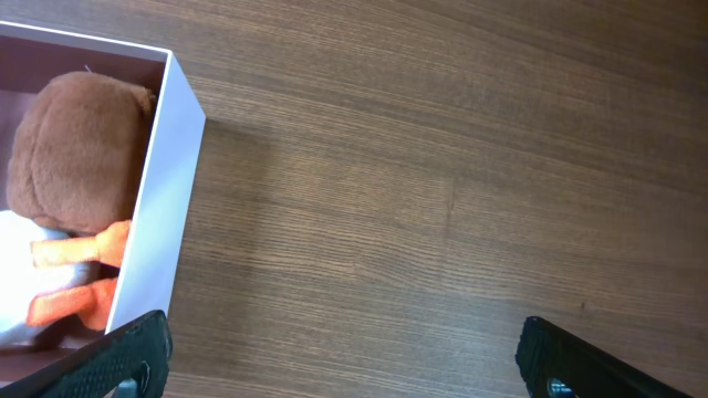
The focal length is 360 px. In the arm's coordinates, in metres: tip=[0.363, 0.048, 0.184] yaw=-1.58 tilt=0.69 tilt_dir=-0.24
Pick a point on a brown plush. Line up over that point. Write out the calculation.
Brown plush: pixel (82, 136)
Spot straight below the gripper: (305, 300)
Gap right in the image ≈ -0.135 m
Gap up in the image ≈ 0.093 m
Image right, in the arm's axes = (cos(yaw), sin(yaw)) = (cos(-1.58), sin(-1.58)) = (-0.009, -1.000)
Image up, in the arm's axes = (-sin(yaw), cos(yaw)) = (1.000, -0.009)
Move = gap right × image right + gap up × image up = -0.135 × (-0.009, -1.000) + 0.093 × (1.000, -0.009) = (0.094, 0.134) m
New position = tip + move = (0.363, 0.048) + (0.094, 0.134) = (0.457, 0.182) m
Distance to move = √(0.094² + 0.134²) = 0.164 m
Lined up already (within 0.02 m)? 0.164 ≥ 0.02, so no
